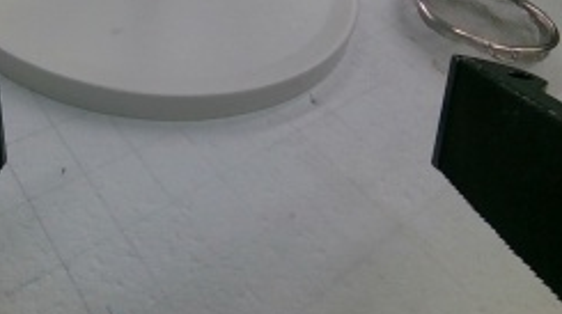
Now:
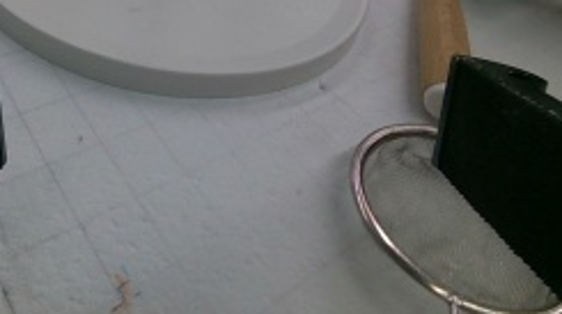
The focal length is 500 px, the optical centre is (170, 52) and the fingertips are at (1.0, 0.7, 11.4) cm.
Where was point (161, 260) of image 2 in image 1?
[149, 297]
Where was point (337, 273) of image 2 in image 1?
[335, 301]
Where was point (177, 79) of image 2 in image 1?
[162, 102]
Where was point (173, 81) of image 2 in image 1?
[157, 104]
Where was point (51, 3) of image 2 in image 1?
[30, 28]
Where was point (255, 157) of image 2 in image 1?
[246, 180]
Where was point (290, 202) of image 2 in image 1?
[283, 227]
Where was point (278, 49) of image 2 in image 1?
[266, 64]
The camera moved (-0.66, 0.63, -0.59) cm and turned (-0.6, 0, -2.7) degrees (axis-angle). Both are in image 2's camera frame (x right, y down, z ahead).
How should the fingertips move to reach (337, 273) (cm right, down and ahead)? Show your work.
Same point in image 1: (335, 301)
Lens distortion: small
Without the rotation = (335, 301) rotated by (0.6, 0, 2.7) degrees = (322, 302)
Parallax in y = 302 - 273 = 29 px
Pixels from centre = 302 - 52 = 250 px
Depth = (focal length * move down - pixels from centre * move ahead) / parallax = (500 * 0.63 - 250 * (-0.59)) / 29 = (315 - (-147.5)) / 29 = 462.5 / 29 = 15.9 cm
Right of the camera = (x - centre x) * depth / focal length = (337 - 170) * 15.9 / 500 = 5.3 cm
Down from the camera = (y - centre y) * depth / focal length = (273 - 52) * 15.9 / 500 = 7.0 cm
Offset = (right, down, depth) - fingertips = (5.3, 7.0, 15.9) - (1.0, 0.7, 11.4) = (4.3, 6.3, 4.5) cm
Would closing now pinch that exact spot? no
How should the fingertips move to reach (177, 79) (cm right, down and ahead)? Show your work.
Same point in image 1: (162, 102)
Lens distortion: small
Without the rotation = (162, 102) rotated by (0.6, 0, 2.7) degrees = (160, 96)
Parallax in x = 160 - 177 = -17 px
Pixels from centre = 160 - 170 = -10 px
Depth = (focal length * move right - pixels from centre * move ahead) / parallax = (500 * (-0.66) - (-10) * (-0.59)) / (-17) = (-330 - 5.9) / (-17) = -335.9 / (-17) = 19.8 cm
Right of the camera = (x - centre x) * depth / focal length = (177 - 170) * 19.8 / 500 = 0.3 cm
Down from the camera = (y - centre y) * depth / focal length = (79 - 52) * 19.8 / 500 = 1.1 cm
Offset = (right, down, depth) - fingertips = (0.3, 1.1, 19.8) - (1.0, 0.7, 11.4) = (-0.7, 0.4, 8.4) cm
Would closing now pinch that exact spot? no
